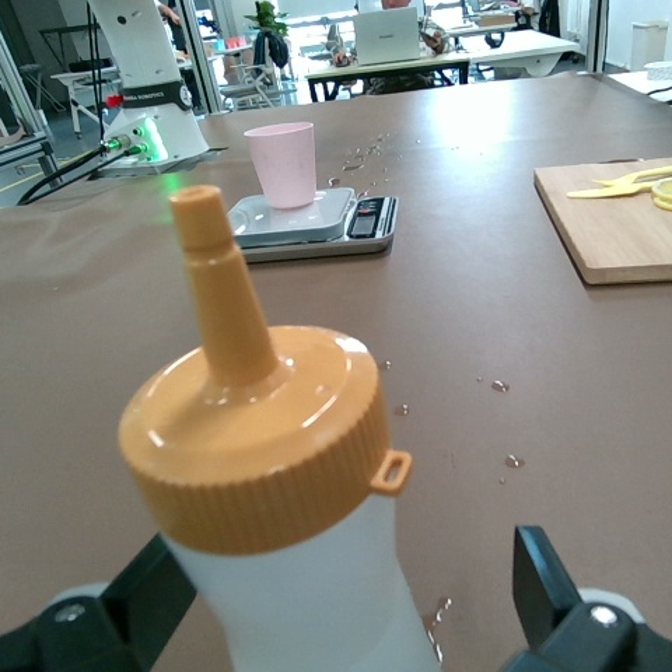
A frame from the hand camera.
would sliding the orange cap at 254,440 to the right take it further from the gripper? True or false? False
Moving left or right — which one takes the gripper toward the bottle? Left
